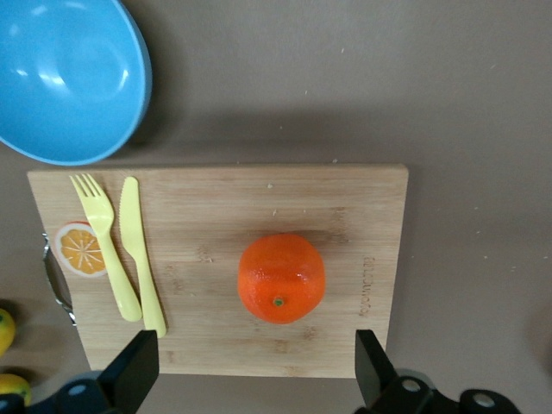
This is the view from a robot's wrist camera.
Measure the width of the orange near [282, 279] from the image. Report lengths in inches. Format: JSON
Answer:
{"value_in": 2.8}
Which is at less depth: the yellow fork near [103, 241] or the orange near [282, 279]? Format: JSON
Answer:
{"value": "orange"}
